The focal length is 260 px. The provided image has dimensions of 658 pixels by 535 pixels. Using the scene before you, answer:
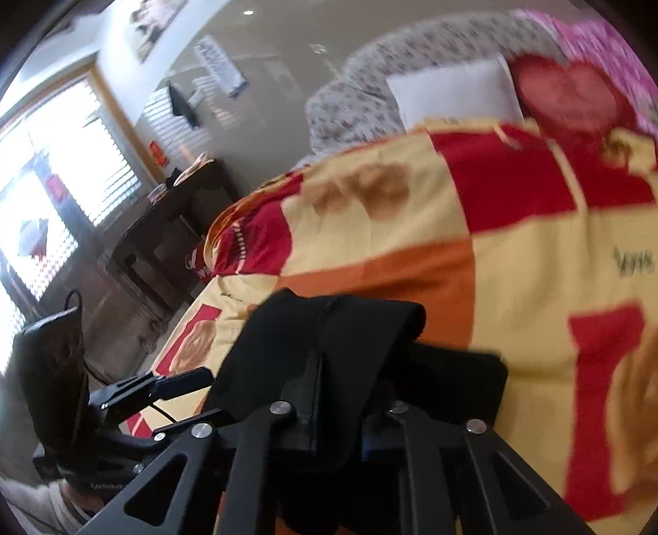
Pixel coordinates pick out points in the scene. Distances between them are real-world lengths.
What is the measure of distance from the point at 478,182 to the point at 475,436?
0.786 ft

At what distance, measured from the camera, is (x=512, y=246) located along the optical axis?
18.7 cm

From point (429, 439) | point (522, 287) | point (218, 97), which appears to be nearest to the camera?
point (429, 439)

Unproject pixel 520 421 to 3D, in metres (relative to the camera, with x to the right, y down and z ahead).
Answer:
(0.113, 0.086, 0.098)

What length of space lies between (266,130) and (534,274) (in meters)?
1.557

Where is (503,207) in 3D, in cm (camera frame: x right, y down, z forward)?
(16.7, -6.2, 20.2)

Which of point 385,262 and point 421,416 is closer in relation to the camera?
point 421,416

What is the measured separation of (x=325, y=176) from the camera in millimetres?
454

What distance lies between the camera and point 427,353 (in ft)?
0.428

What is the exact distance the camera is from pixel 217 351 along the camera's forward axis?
0.956ft

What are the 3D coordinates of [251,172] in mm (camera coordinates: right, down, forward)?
(-530, -666, 1635)

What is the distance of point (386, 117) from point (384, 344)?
0.868 m

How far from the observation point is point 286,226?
15.47 inches

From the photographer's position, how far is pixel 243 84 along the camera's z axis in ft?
3.878

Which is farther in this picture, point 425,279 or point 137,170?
point 137,170

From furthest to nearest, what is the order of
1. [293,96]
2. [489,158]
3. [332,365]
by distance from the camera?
[293,96], [489,158], [332,365]

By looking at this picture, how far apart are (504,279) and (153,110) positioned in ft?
8.292

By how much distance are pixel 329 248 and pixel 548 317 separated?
0.257 meters

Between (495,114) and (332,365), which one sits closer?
(332,365)

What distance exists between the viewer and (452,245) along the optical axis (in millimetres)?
228

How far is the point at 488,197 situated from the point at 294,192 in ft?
1.085

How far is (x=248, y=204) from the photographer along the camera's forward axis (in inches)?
26.96

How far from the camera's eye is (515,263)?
0.177m
